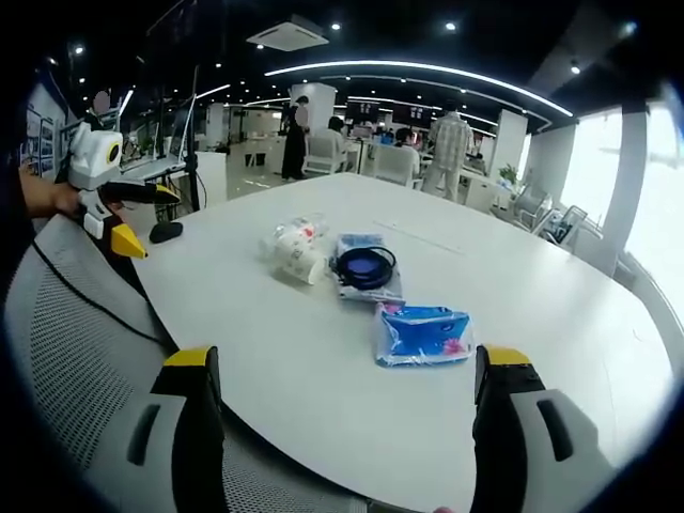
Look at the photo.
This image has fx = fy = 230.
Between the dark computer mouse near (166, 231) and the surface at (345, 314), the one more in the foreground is the surface at (345, 314).
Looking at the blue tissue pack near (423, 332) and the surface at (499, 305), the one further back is the surface at (499, 305).
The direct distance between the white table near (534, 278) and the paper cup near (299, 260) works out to 25.0 inches.
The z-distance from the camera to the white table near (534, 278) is 18.8 inches.
